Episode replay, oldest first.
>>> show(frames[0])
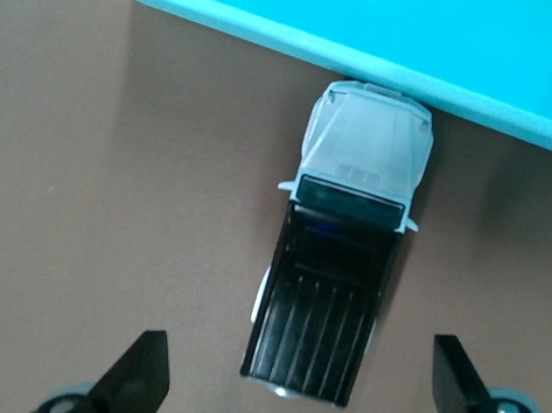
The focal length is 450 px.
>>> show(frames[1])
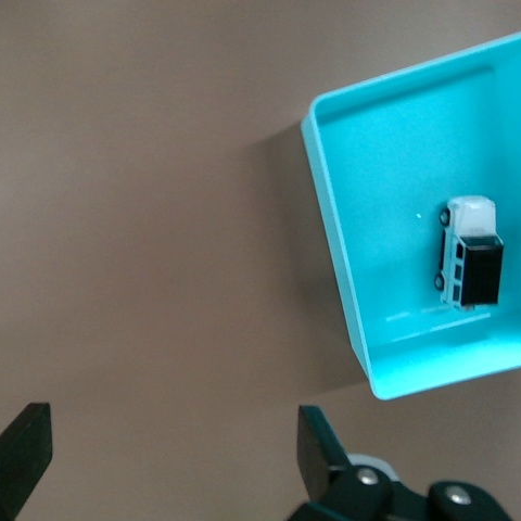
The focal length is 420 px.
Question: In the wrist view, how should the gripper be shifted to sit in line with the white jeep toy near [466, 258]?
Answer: 30.2 cm right and 2.8 cm up in the gripper's own frame.

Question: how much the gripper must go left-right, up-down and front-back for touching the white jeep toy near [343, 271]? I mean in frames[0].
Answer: 1.4 cm right, 2.5 cm up and 0.7 cm forward.

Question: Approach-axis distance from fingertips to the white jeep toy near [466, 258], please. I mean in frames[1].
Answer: I'd say 30.1 cm.

